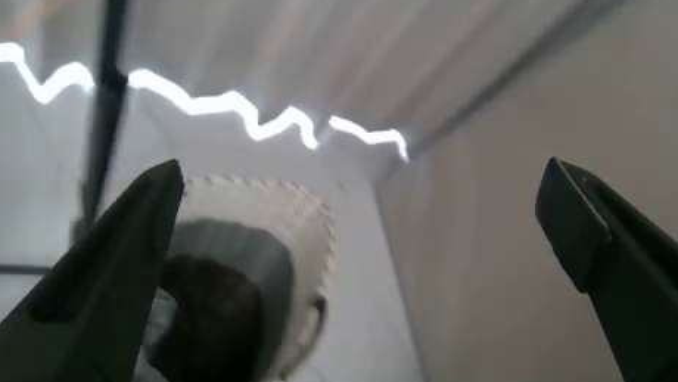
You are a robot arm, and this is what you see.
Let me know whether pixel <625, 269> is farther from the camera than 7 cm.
Yes
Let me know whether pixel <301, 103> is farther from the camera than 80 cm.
Yes
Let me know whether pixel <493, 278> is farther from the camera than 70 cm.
Yes
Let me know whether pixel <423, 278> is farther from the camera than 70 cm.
Yes
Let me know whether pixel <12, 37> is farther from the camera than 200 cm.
No
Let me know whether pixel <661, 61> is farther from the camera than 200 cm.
No
